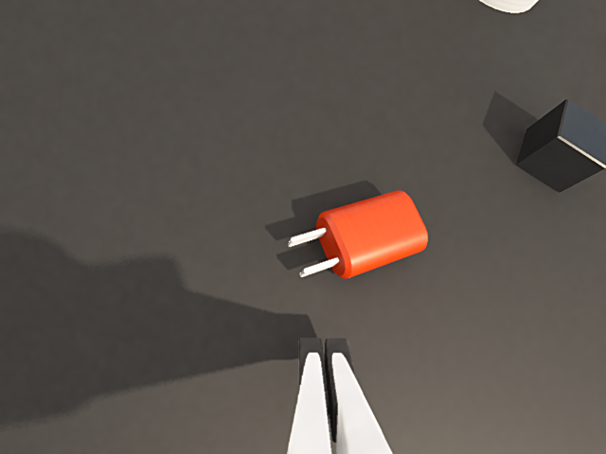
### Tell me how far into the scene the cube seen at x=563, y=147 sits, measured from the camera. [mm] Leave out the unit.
201

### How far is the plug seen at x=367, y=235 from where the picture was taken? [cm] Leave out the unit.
16.2

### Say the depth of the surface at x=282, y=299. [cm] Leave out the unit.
16.1

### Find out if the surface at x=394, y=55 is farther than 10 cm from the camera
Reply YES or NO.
YES

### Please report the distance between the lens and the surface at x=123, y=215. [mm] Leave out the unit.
156

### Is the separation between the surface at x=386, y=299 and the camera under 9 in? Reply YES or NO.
YES

